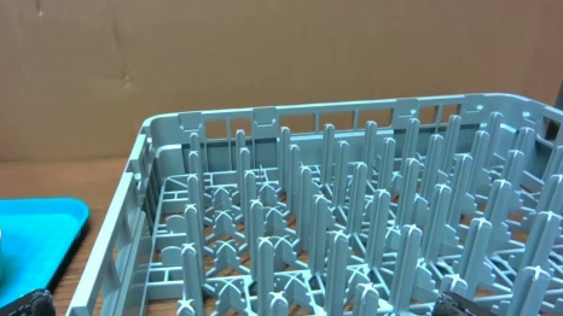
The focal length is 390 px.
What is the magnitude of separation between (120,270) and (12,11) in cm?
46.1

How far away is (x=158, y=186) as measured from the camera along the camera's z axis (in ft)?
1.524

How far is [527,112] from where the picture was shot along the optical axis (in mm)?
521

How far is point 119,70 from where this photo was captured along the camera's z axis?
1.846 ft

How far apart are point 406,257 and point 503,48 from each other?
0.463 meters

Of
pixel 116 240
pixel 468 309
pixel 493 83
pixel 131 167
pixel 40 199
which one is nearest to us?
pixel 468 309

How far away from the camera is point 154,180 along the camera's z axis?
432 mm

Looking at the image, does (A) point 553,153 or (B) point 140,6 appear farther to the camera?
(B) point 140,6

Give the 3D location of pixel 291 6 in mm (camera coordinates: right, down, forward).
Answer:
(13, -212, 558)

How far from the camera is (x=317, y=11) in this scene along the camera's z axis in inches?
22.23

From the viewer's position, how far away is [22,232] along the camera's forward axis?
413mm

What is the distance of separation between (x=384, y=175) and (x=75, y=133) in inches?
18.40

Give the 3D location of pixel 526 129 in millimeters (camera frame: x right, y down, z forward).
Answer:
(296, -34, 508)

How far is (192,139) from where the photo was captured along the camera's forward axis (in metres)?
0.486

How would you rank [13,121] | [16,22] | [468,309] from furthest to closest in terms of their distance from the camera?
1. [13,121]
2. [16,22]
3. [468,309]

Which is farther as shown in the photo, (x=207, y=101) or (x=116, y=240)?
(x=207, y=101)

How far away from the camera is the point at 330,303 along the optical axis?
294 millimetres

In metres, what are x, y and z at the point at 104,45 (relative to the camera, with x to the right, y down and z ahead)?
(-0.255, -0.163, 0.545)

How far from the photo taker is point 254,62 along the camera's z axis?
583 mm

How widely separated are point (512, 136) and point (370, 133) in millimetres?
191

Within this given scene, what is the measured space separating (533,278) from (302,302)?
159mm

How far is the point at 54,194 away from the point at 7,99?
0.622ft

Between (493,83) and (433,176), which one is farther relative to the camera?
(493,83)
